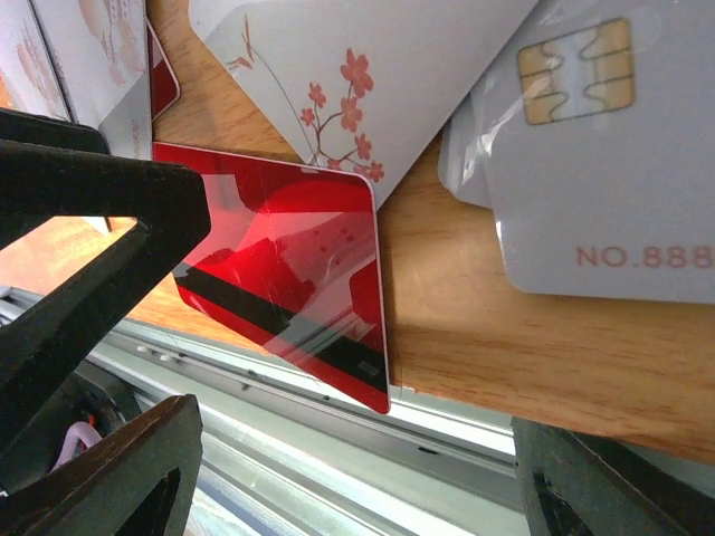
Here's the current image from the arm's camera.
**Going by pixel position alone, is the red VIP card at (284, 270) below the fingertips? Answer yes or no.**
no

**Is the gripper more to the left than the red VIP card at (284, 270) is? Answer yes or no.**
no

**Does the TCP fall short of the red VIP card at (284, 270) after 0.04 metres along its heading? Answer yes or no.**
no

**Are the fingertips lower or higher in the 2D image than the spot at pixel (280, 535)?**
higher

